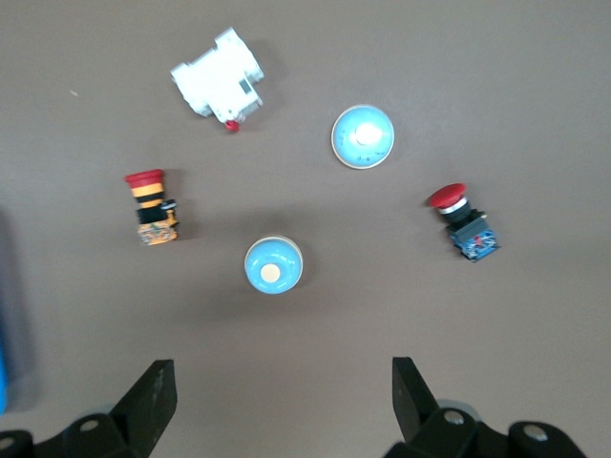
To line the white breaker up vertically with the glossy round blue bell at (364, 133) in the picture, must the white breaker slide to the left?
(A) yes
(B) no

(B) no

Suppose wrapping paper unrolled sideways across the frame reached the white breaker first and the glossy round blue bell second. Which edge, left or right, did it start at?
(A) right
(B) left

(B) left

